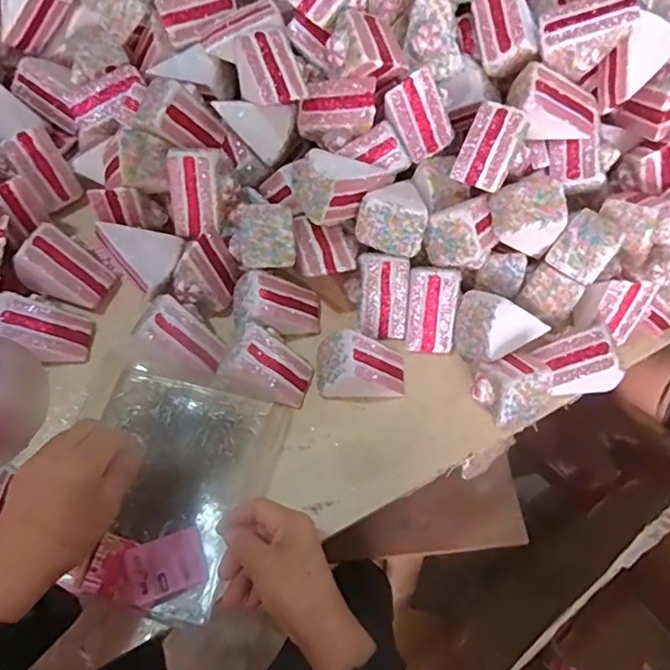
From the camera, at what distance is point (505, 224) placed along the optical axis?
52.6 centimetres

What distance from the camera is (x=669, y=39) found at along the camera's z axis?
531 mm

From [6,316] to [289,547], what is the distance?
352mm

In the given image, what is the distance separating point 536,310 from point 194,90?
0.435 m

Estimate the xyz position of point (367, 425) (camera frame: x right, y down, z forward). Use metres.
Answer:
(0.033, 0.093, 0.539)

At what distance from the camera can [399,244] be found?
1.762 feet

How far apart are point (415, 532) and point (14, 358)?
0.560 meters

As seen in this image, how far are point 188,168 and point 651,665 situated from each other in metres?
1.411

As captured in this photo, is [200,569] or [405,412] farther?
[405,412]

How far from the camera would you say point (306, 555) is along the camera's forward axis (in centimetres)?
37.8

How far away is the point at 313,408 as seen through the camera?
21.30 inches

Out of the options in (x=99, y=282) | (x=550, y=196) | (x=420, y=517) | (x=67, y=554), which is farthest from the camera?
(x=420, y=517)

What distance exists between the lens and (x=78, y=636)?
44.9 cm

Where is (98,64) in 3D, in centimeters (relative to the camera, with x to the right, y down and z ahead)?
(-26.7, -30.6, 59.5)

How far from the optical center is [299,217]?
22.47 inches

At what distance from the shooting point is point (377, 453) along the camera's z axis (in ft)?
1.722

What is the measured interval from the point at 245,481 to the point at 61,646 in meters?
0.200

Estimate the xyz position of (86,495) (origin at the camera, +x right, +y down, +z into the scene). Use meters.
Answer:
(-0.175, 0.113, 0.370)

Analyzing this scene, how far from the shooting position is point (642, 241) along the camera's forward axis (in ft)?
1.757

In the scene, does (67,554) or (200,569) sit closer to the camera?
(67,554)

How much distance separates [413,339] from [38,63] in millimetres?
561

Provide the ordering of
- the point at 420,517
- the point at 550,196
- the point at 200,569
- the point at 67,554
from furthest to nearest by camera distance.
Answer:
the point at 420,517 > the point at 550,196 > the point at 200,569 > the point at 67,554
